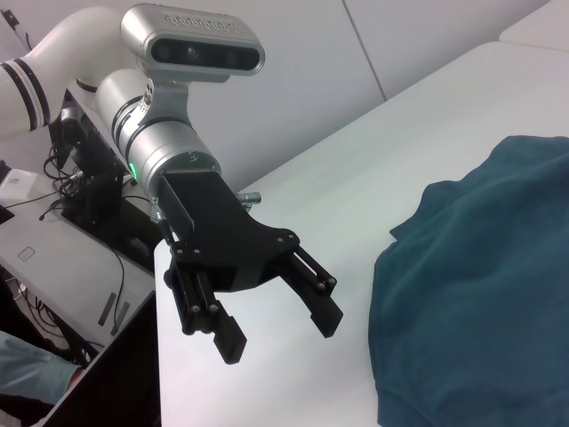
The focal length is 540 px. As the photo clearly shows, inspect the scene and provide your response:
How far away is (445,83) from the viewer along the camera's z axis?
74.3 cm

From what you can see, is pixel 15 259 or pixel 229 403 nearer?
pixel 229 403

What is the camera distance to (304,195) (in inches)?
27.20

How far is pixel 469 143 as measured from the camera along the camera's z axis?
58.6 centimetres

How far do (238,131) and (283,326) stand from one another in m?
0.381

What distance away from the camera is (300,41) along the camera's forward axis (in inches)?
29.95

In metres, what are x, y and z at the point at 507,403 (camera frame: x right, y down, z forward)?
(0.131, 0.114, 0.330)

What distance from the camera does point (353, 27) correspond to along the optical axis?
766mm

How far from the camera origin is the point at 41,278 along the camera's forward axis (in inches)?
62.89

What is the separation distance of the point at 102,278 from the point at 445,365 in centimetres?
145.2

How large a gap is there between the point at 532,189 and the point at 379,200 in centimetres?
16.8

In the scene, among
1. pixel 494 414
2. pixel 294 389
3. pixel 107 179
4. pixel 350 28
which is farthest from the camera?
pixel 107 179

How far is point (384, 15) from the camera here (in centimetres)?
76.7

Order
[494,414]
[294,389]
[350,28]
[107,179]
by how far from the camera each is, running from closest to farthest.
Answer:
[494,414] → [294,389] → [350,28] → [107,179]

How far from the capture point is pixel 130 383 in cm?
68.2

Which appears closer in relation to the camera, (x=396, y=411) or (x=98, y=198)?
(x=396, y=411)

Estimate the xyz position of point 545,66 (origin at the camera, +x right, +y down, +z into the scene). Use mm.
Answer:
(298, -174, 636)

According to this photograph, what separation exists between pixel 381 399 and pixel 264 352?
0.445 ft

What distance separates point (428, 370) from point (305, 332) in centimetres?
13.0

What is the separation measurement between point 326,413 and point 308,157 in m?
0.450

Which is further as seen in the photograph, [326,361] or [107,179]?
[107,179]

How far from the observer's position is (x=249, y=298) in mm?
564

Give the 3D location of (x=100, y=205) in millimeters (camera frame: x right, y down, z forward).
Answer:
(-550, -30, 1567)
